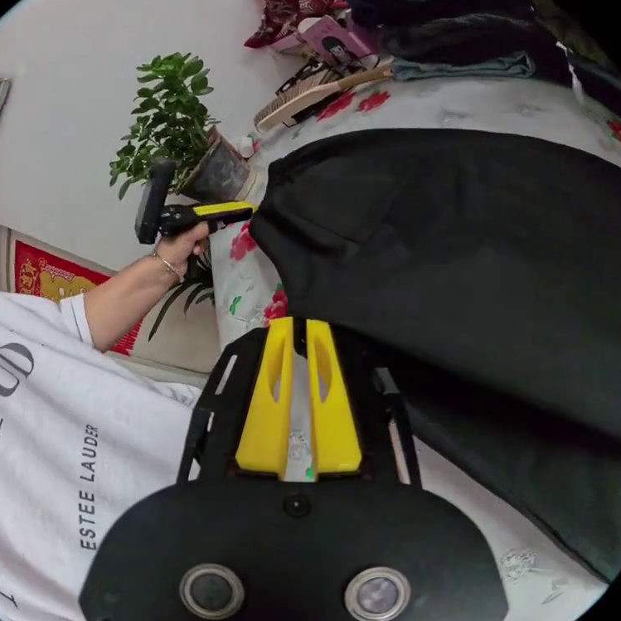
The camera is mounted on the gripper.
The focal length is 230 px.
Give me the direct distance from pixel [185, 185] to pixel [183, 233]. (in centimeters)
Roughly 31.2 cm.

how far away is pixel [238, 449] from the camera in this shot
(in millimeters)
Close to 59 mm.

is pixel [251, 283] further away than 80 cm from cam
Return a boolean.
false

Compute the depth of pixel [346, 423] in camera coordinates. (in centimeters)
Close to 6.9 cm.

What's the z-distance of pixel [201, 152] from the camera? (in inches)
Depth: 19.6 in.

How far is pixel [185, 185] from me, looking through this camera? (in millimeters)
It's about 491 mm away.

